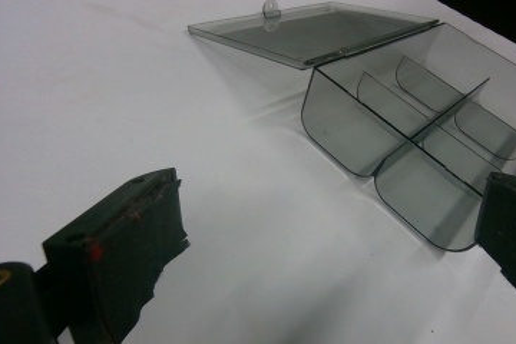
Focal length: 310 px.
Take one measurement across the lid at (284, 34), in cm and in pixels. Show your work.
True size ≈ 15.7 cm
Endpoints: (189, 30), (396, 39)
Apparent size = √((396 − 189)² + (39 − 30)²) = 207 px
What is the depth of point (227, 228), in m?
0.146
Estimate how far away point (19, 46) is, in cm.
18.9
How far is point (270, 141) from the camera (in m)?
0.189
